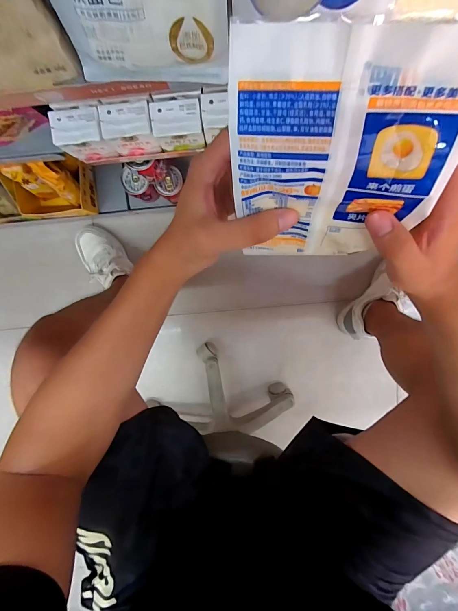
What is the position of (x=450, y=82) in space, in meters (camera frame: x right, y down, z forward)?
(0.096, -0.097, 0.133)

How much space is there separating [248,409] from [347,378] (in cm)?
29.3

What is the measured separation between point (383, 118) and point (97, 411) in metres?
0.30

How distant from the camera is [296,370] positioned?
88.7cm

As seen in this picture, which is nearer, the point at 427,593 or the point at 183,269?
the point at 183,269

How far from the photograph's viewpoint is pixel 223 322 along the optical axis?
890mm

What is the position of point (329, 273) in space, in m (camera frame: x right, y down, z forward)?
(0.262, -0.082, 0.800)

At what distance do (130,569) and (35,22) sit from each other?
539mm

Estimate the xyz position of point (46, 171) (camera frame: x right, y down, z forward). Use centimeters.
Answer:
(-32.0, -23.5, 53.5)

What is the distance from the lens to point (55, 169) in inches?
21.06

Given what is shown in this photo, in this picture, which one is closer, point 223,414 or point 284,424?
point 223,414

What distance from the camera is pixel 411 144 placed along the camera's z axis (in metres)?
0.15

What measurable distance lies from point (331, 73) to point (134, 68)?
220mm

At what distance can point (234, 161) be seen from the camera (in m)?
0.17

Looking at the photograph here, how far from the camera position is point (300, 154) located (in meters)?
0.16

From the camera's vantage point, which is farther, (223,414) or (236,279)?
(236,279)

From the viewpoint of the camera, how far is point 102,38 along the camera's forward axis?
0.832 ft

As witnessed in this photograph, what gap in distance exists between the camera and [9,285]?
1.03 m

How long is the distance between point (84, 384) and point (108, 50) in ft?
0.95

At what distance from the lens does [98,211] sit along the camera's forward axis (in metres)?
0.70

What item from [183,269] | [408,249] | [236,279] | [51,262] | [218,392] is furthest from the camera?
[51,262]

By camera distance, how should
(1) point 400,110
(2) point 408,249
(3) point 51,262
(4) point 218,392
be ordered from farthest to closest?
1. (3) point 51,262
2. (4) point 218,392
3. (2) point 408,249
4. (1) point 400,110

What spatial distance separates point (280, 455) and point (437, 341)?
0.33 m
